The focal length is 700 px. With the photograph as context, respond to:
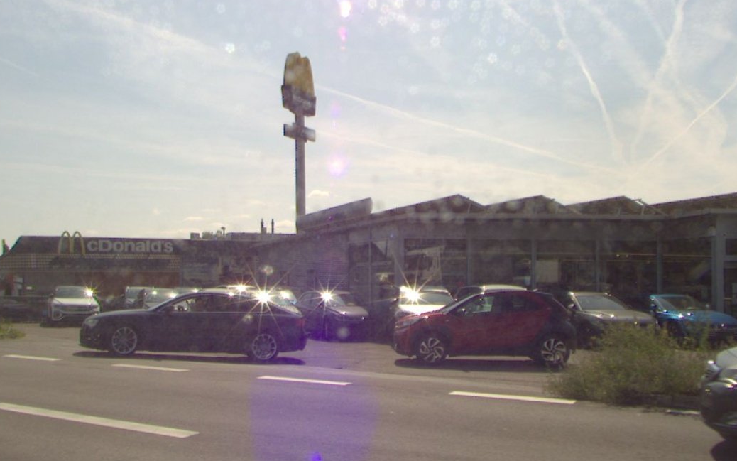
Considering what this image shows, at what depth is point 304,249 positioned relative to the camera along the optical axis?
29183mm

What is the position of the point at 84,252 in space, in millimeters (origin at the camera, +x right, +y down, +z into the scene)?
(-15556, 1163, 37090)

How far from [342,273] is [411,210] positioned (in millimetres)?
3395

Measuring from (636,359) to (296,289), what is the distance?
18.9 meters

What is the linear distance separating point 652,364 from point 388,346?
1137 cm

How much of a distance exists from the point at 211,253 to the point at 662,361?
35.2 meters

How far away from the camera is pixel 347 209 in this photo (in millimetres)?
26635

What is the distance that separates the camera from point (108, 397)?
825cm

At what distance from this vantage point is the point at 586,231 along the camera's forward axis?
24.2 metres

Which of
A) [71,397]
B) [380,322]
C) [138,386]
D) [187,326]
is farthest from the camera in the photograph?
[380,322]

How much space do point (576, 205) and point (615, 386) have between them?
19204mm

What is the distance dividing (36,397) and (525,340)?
9306 millimetres

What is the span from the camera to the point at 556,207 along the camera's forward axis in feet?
80.3

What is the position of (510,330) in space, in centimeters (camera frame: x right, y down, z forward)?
(284, 194, 1414)

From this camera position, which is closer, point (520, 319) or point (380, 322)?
point (520, 319)

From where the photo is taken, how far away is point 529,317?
46.6 ft

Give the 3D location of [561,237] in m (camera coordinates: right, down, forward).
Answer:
(6.37, 0.26, 23.66)

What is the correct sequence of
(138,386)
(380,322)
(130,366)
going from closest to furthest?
1. (138,386)
2. (130,366)
3. (380,322)

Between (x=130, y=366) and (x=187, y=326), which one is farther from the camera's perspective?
(x=187, y=326)

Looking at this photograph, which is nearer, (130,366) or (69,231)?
(130,366)

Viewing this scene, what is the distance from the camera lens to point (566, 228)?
2402 centimetres

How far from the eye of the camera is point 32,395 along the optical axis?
8334mm

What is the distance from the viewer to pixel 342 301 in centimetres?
2290
